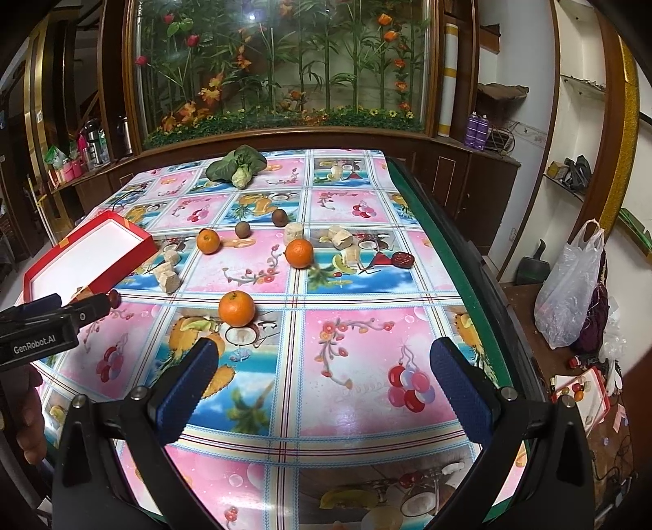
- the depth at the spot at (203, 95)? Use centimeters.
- Depth: 100.6 cm.
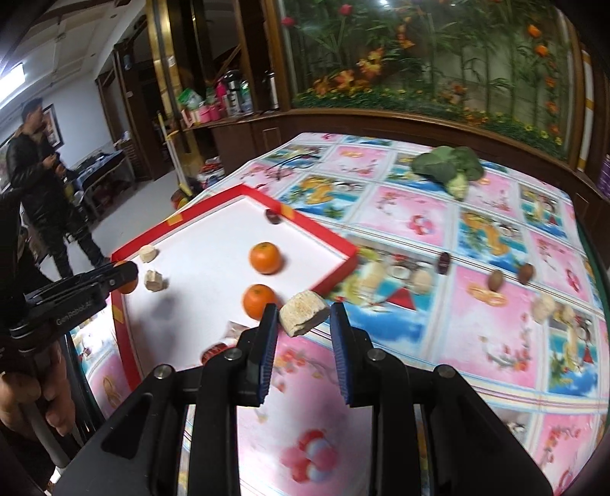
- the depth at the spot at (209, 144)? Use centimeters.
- Depth: 187.7 cm.
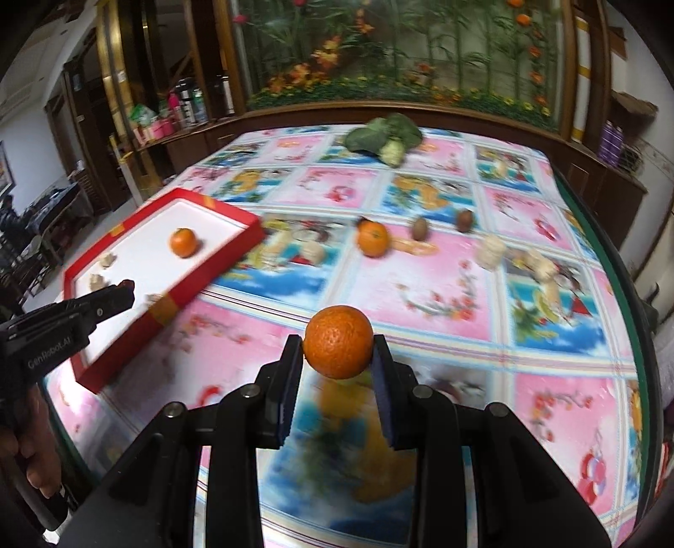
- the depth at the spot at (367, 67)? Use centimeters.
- Depth: 95.5 cm.
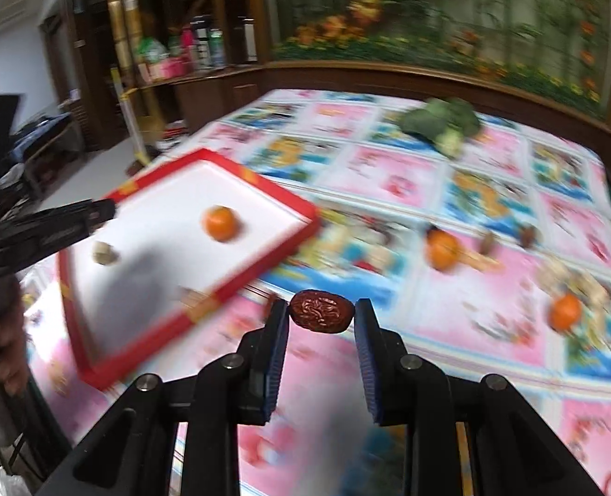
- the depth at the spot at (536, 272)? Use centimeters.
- Depth: 21.2 cm.
